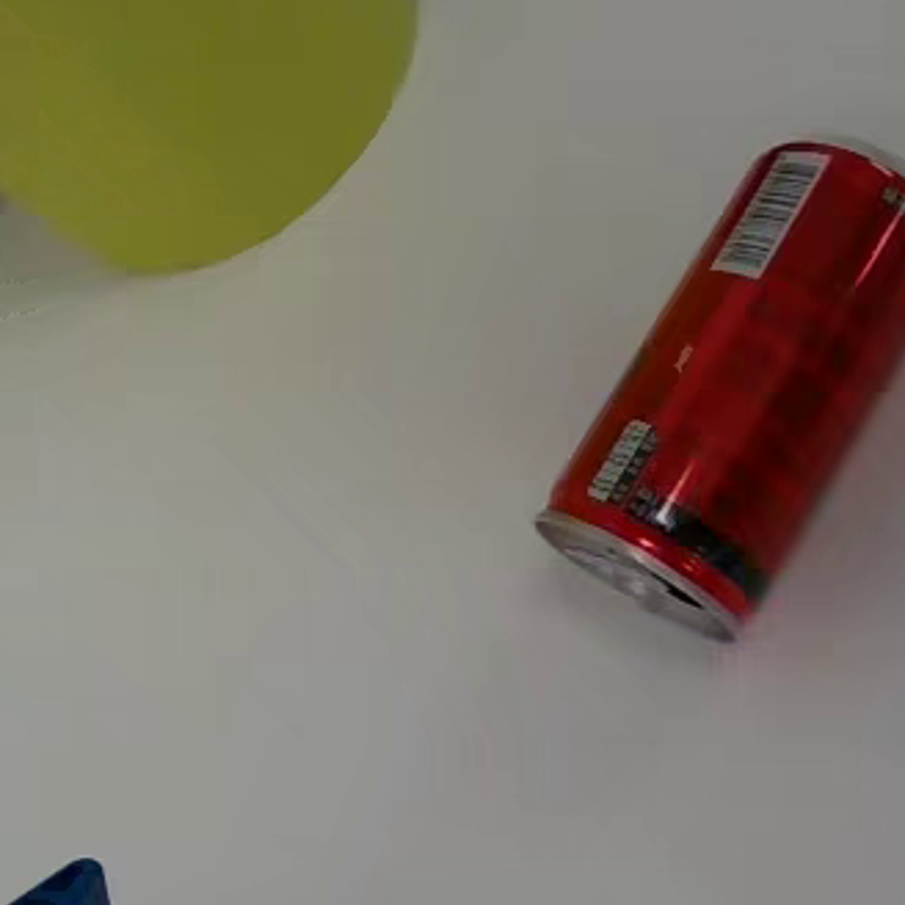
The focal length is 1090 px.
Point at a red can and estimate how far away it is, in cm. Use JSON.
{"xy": [732, 418], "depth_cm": 21.9}
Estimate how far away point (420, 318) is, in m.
0.329
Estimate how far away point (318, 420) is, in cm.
33.0
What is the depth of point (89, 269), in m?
0.404
